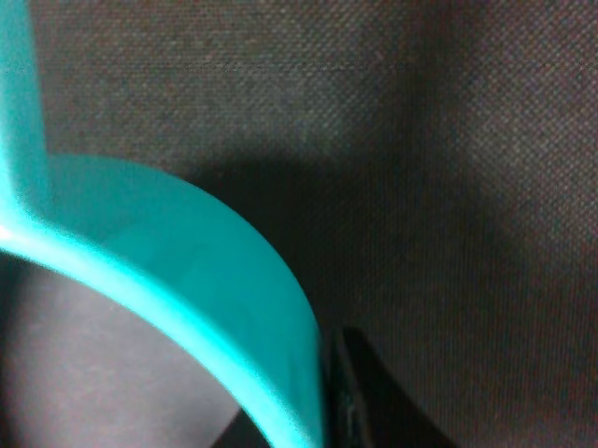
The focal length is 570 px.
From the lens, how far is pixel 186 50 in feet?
0.577

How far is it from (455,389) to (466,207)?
6.6cm

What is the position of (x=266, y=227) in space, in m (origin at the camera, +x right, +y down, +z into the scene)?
(-0.011, 0.001, 0.189)

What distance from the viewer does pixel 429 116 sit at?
0.181m

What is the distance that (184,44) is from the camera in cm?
17.6

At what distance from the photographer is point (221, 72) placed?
0.582 feet

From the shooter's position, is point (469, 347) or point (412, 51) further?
point (469, 347)

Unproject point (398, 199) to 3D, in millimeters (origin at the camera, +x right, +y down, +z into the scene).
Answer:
(32, -8, 187)

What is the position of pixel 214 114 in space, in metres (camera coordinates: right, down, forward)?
(-0.027, -0.035, 0.181)

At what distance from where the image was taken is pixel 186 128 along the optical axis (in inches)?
7.16

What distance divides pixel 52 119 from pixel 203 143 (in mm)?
47

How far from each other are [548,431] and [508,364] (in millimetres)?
31

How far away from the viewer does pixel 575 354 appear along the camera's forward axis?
20.0cm

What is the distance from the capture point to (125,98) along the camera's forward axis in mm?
179

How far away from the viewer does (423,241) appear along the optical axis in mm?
191

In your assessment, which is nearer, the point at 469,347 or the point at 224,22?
the point at 224,22

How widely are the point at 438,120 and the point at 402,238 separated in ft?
0.131

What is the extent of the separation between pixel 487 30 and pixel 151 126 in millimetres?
108

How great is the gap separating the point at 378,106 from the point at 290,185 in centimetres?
3.8

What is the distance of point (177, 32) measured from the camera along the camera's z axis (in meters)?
0.175
